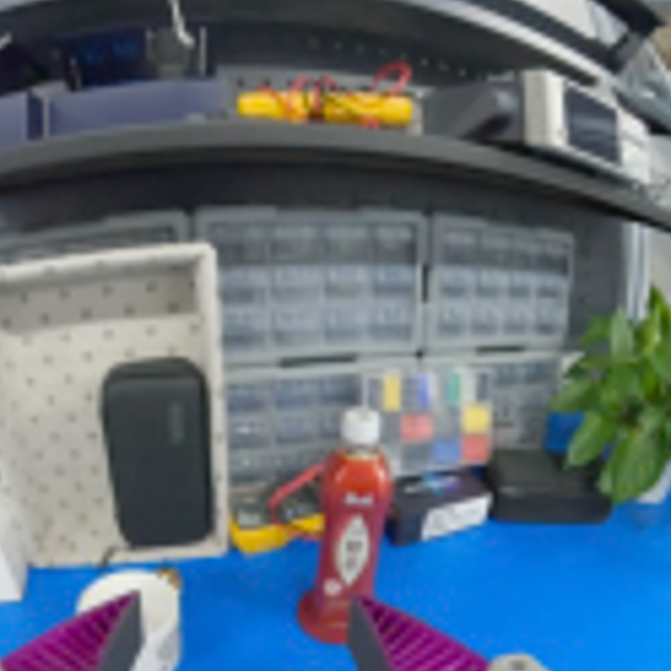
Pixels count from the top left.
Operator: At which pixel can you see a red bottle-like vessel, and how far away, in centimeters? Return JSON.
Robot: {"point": [343, 533], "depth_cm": 38}
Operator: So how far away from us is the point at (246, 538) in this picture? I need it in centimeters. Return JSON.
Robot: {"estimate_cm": 50}
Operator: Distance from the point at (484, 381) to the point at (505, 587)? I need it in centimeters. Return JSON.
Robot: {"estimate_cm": 27}
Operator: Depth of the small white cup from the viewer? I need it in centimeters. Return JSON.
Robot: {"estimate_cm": 30}
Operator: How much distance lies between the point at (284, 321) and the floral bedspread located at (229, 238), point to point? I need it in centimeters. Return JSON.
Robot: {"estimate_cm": null}
